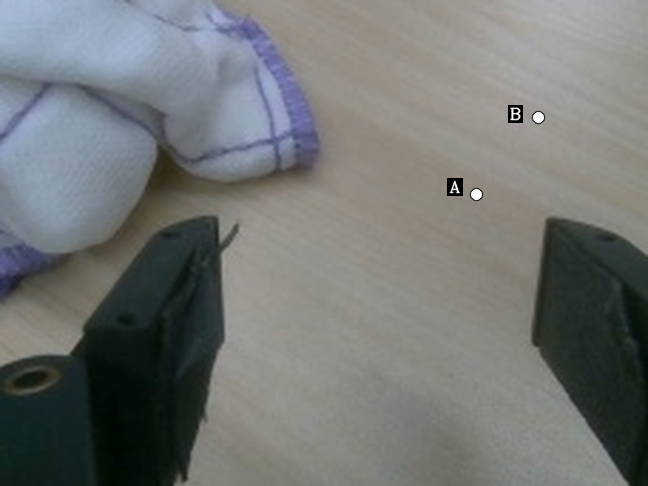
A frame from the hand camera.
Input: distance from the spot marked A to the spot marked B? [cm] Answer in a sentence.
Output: They're about 3.5 centimeters apart.
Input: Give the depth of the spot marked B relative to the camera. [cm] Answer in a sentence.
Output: The camera is 18.0 centimeters from the spot marked B.
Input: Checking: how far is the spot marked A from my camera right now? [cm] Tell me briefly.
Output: Roughly 16.6 centimeters from the viewpoint.
